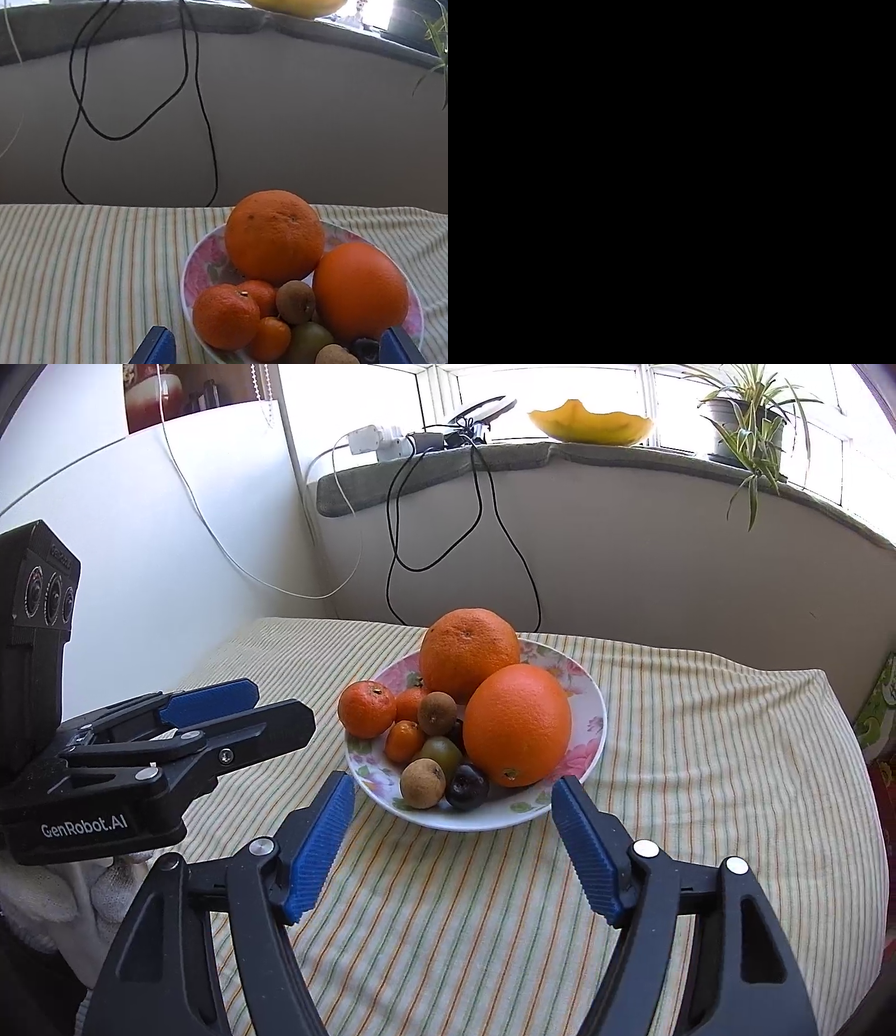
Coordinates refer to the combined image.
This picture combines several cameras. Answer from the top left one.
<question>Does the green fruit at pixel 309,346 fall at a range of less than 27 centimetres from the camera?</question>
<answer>yes</answer>
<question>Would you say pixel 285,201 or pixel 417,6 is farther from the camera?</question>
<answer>pixel 417,6</answer>
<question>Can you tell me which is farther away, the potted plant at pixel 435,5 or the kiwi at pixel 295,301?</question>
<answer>potted plant</answer>
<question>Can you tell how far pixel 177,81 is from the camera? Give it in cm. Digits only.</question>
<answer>47.5</answer>
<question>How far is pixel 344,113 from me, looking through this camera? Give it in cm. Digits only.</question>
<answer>53.1</answer>
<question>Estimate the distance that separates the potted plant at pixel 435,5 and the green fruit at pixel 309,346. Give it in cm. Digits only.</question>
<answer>53.4</answer>
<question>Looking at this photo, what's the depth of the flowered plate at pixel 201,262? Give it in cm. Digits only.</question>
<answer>25.0</answer>
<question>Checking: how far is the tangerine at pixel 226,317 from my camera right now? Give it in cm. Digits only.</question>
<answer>17.4</answer>
